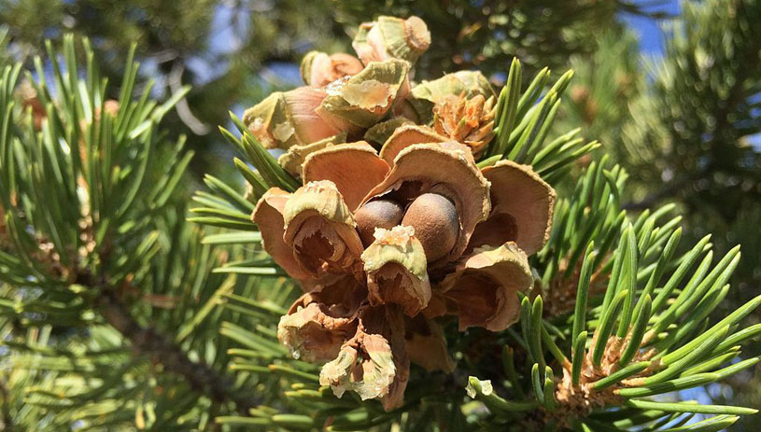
In this picture, how far from the camera is the seed inside cone near (433, 224)?
179 mm.
Is it point (487, 305) or point (85, 242) that's farther from the camera?
Point (85, 242).
distance from camera to point (555, 283)?
219 mm.
How far does point (434, 231) lie from the point of view of this shot?
180 mm.
Please give distance of point (434, 231) from point (555, 283).
51 mm.
Measure the straight-line distance from the seed inside cone near (433, 224) to point (487, 305).
25 mm.
